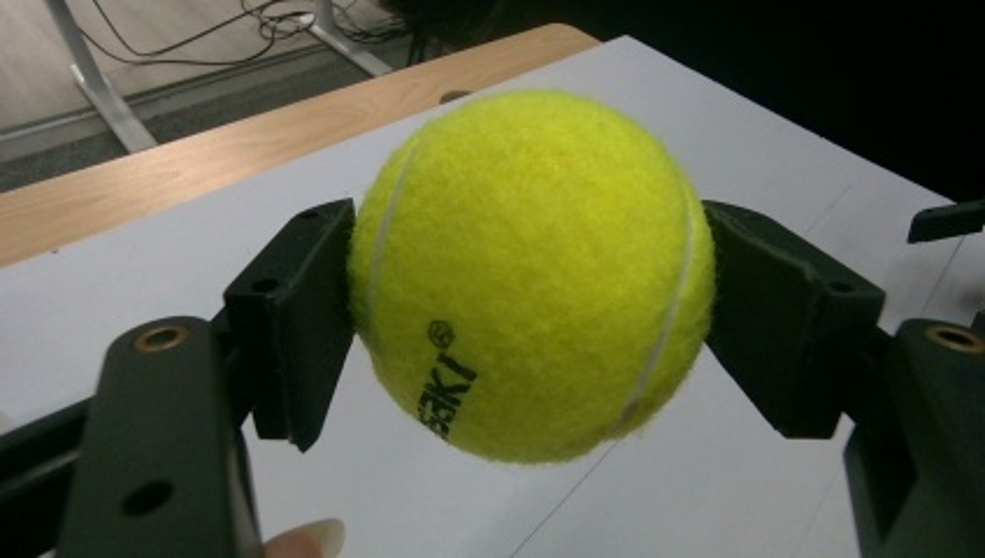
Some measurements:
Is the tennis ball's width under 2.5 centimeters? Return a boolean.

false

Could you estimate how far the tennis ball is from the camera in cm?

The depth is 6.1 centimeters.

